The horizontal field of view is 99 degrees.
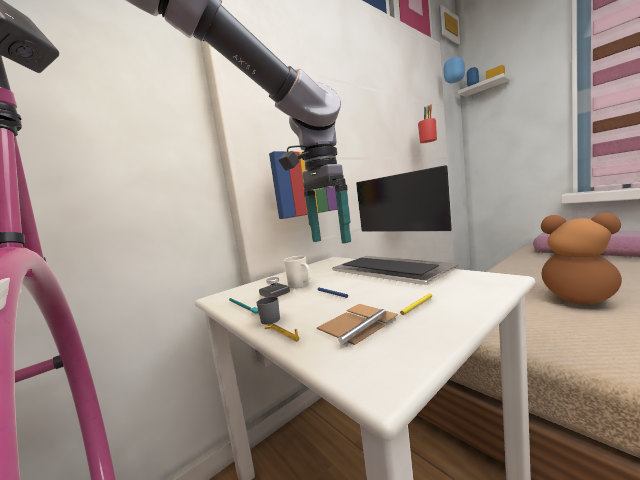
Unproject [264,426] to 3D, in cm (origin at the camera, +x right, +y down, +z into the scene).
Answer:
(-25.5, 85.7, 125.4)

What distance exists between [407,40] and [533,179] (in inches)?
58.96

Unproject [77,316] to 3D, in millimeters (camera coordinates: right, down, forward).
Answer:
(-764, 241, 860)

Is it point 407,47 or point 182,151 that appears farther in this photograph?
point 407,47

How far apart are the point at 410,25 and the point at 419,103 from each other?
541mm

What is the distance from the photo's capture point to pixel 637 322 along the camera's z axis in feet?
3.269

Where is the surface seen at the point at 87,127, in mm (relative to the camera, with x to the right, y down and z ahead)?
(-738, -357, 866)

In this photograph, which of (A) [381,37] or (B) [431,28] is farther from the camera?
(B) [431,28]

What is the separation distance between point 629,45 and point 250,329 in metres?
2.751

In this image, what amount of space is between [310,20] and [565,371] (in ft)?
5.658

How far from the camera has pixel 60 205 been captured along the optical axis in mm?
830

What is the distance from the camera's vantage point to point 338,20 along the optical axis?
1434 millimetres

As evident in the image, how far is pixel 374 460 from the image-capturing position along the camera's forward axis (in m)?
0.400

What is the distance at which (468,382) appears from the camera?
1037 mm

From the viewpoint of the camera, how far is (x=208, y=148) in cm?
110.4

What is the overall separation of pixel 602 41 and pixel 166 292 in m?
2.959

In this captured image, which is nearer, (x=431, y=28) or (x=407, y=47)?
(x=407, y=47)

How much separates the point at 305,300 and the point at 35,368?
2.273 feet

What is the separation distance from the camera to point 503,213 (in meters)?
2.453

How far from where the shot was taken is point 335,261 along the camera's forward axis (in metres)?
1.291

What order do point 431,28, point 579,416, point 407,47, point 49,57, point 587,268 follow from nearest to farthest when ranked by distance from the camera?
point 49,57 < point 579,416 < point 587,268 < point 407,47 < point 431,28

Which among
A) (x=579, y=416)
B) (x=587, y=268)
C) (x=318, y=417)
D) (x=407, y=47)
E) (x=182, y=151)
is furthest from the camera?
(x=407, y=47)

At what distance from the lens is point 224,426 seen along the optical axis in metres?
1.170
